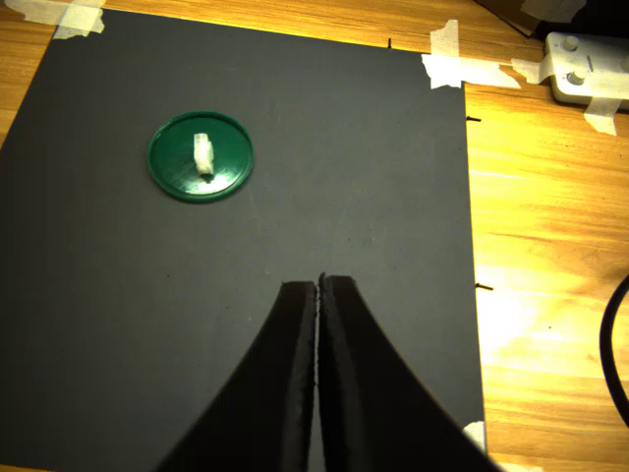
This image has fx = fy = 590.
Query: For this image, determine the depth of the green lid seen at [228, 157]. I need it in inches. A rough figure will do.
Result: 16 in
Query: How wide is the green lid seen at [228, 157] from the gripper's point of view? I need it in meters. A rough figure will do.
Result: 0.07 m
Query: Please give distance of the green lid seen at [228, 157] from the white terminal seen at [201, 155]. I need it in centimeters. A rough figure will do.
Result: 3 cm
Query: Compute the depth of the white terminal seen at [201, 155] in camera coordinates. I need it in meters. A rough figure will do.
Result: 0.38 m
